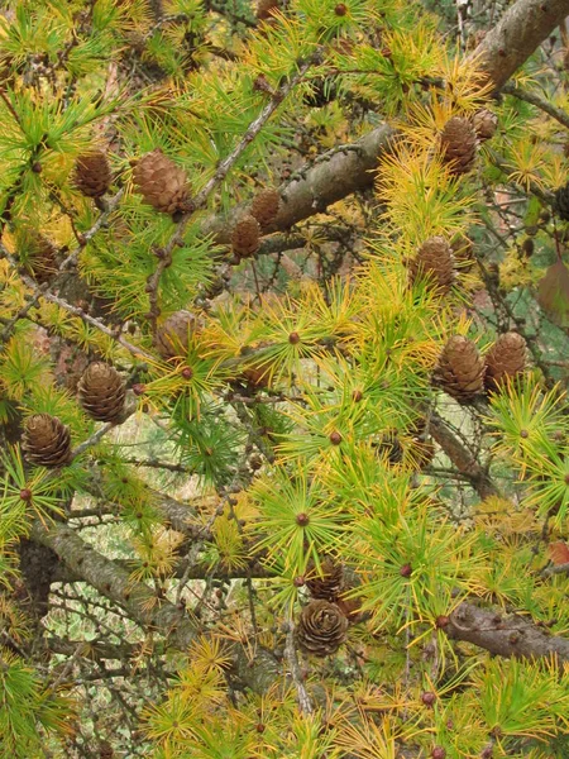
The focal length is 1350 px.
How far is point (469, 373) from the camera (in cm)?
63.5
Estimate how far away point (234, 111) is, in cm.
75.7
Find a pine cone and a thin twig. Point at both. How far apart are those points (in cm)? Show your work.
Pine cone: at (162, 184), depth: about 68.7 cm
Thin twig: at (296, 671), depth: about 61.4 cm
Difference across the image: about 24.2 cm
Depth difference = 68.7 - 61.4 = 7.3 cm
Total distance = sqrt(difference across the image^2 + depth difference^2) = sqrt(24.2^2 + 7.3^2) = 25.3 cm
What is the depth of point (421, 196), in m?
0.698
